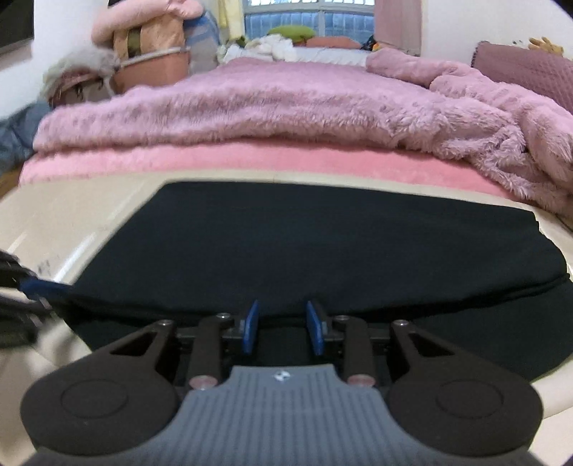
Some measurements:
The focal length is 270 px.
**i need the depth for the basket near (150,68)
Answer in a sentence.**
It's about 1461 mm away.

**i need the depth for the spot at (107,217)
Answer in a sentence.**
It's about 304 mm away.

**i need the depth for the spot at (106,202)
Answer in a sentence.**
It's about 335 mm away.

